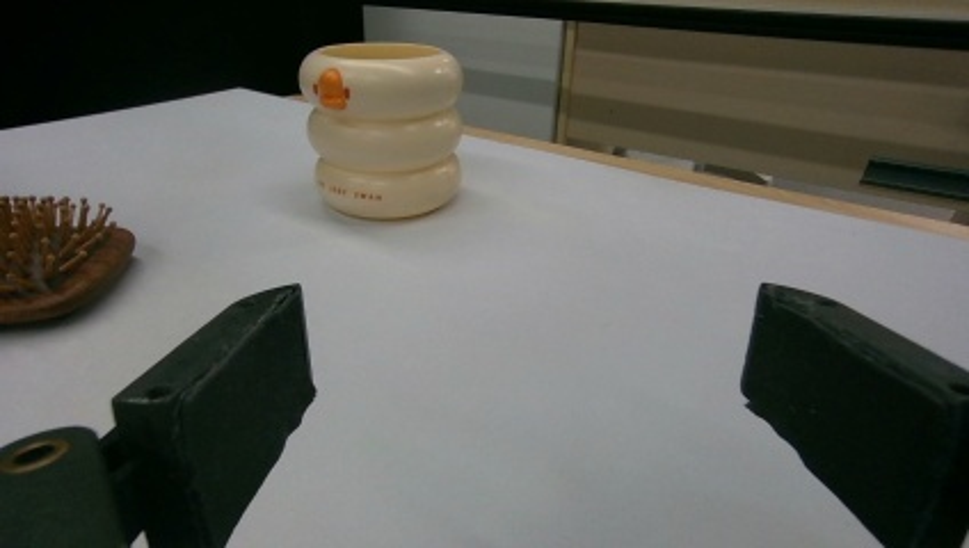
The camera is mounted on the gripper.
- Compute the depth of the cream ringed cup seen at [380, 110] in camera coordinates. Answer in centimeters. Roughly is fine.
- 29 cm
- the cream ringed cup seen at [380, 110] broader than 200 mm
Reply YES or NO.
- NO
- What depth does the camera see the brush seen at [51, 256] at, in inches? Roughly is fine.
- 9 in
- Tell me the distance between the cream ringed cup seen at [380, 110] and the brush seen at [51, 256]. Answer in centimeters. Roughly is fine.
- 17 cm
